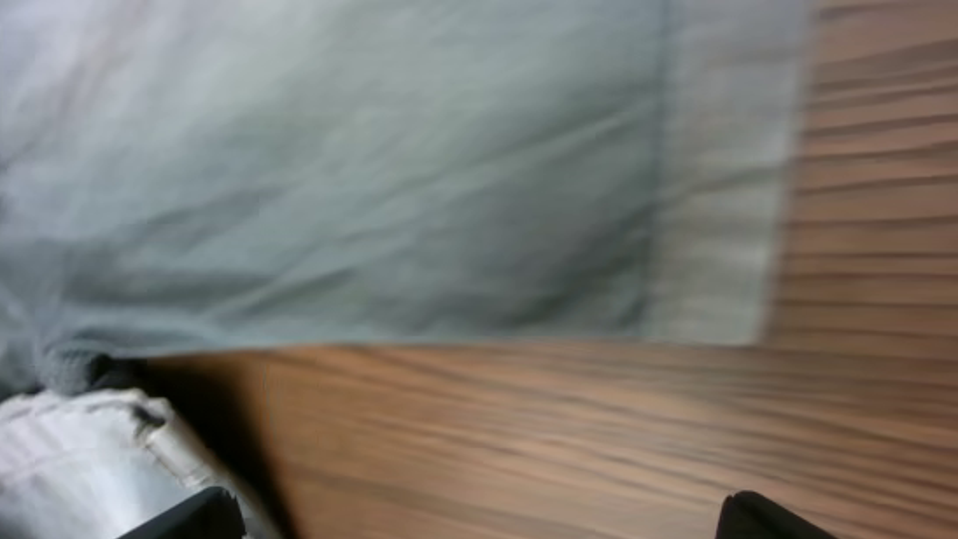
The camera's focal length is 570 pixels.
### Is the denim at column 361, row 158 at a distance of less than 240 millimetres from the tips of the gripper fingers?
yep

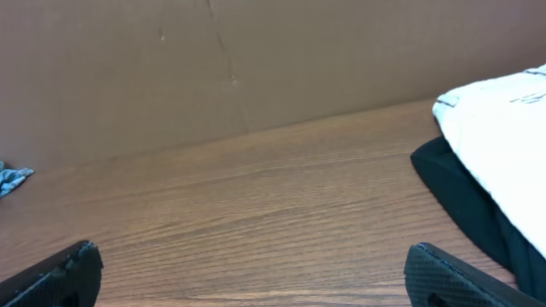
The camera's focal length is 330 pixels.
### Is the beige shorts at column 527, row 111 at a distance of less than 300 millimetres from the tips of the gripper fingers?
nope

